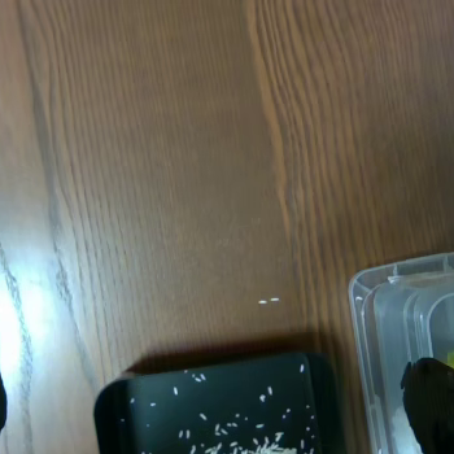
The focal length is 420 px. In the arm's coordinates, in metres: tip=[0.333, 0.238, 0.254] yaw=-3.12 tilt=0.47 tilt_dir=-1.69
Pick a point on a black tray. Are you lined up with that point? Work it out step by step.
Black tray: at (222, 389)
Where the gripper would land: (176, 277)
Offset right in the picture ~ 0.041 m
Offset up in the picture ~ -0.097 m
Picture right, in the arm's axes = (cos(yaw), sin(yaw)) = (cos(-3.12), sin(-3.12)) = (-1.000, -0.022)
Picture up, in the arm's axes = (-sin(yaw), cos(yaw)) = (0.022, -1.000)
Move = offset right * picture right + offset up * picture up = 0.041 * (-1.000, -0.022) + (-0.097) * (0.022, -1.000) = (-0.043, 0.096) m
Target = tip + move = (0.333, 0.238) + (-0.043, 0.096) = (0.290, 0.334) m
Distance to move = sqrt((-0.043)**2 + 0.096**2) = 0.105 m
Lined up (within 0.02 m)? 0.105 >= 0.02, so no
